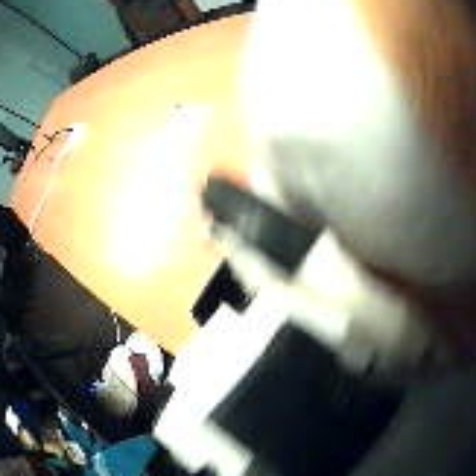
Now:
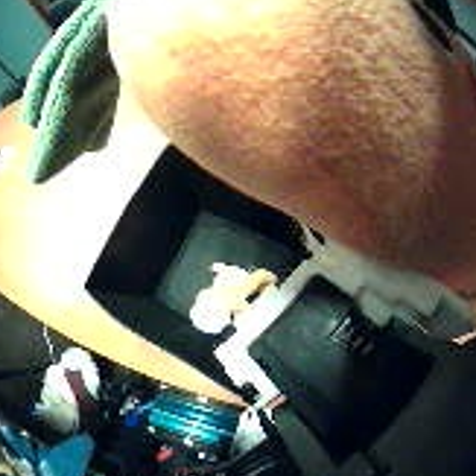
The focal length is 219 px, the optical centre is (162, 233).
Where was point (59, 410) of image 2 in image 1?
[118, 391]
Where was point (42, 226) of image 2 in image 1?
[120, 207]
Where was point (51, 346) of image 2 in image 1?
[118, 327]
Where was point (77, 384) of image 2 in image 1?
[140, 367]
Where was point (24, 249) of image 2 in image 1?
[100, 231]
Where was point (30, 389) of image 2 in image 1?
[93, 367]
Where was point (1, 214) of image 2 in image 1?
[75, 192]
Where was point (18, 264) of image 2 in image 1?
[94, 246]
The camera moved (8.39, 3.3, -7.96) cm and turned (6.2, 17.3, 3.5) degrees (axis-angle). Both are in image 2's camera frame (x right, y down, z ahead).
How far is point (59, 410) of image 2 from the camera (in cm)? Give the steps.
Match in image 1: (118, 391)
Lens distortion: too large to triangulate
Depth by eye: about 90.7 cm
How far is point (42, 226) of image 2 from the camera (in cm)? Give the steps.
Match in image 1: (120, 207)
Lens distortion: too large to triangulate
Depth by eye: about 80.3 cm
